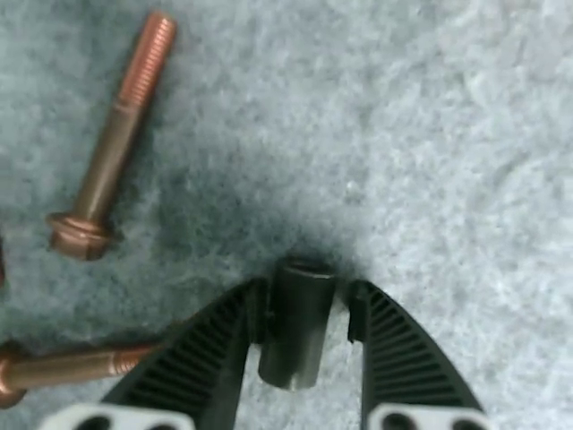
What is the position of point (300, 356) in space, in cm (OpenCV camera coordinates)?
(0.1, 3.7, 10.6)

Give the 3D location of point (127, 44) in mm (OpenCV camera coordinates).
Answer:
(-49, -49, 117)

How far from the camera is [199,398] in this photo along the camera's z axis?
8.0cm

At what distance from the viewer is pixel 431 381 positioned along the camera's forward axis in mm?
83

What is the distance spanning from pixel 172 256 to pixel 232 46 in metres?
0.064

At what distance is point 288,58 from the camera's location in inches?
4.44

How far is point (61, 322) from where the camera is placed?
0.128 meters

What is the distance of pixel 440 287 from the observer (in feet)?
0.378

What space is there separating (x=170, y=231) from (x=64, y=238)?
28 mm

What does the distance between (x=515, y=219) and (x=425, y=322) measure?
0.038m

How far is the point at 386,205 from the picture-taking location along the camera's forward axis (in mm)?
114

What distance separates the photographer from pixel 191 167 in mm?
119

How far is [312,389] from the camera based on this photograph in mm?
122

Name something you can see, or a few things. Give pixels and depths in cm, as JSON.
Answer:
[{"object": "bolt", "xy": [112, 149], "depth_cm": 11.4}, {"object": "black sleeve", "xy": [295, 337], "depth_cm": 10.6}]

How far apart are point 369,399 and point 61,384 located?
96 mm
